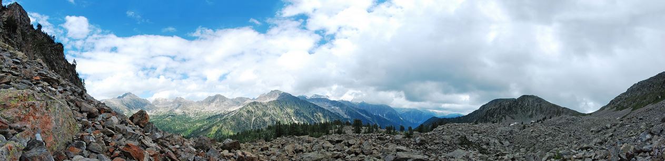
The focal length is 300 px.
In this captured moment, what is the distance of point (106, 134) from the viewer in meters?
15.6

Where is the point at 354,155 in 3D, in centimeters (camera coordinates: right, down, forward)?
(234, 810, 3244)

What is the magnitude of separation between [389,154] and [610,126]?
38.7m

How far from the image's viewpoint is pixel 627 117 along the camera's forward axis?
55750 mm

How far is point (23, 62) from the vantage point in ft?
77.6

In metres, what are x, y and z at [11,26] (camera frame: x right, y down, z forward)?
(-68.31, -11.42, 63.66)

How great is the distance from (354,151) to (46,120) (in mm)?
26274

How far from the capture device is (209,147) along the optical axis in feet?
79.4

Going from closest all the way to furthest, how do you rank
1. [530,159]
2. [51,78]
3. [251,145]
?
[51,78] → [530,159] → [251,145]

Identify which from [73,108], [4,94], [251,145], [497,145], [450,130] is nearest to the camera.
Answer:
[4,94]

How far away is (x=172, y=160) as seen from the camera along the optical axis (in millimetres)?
16891

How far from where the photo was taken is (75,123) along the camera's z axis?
47.6 ft

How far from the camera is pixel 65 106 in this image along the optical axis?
14.8 m

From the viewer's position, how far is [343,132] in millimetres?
69750

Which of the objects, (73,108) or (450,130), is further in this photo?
(450,130)

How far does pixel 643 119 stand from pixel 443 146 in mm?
27464

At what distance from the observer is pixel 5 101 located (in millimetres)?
12125

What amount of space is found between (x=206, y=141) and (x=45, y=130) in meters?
13.0

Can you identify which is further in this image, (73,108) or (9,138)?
(73,108)

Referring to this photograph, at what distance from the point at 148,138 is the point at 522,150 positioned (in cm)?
4429

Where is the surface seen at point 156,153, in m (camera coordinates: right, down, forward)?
(-9.36, 3.86, 15.89)

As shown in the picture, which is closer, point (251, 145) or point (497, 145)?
point (251, 145)

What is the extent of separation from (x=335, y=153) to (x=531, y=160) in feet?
60.4
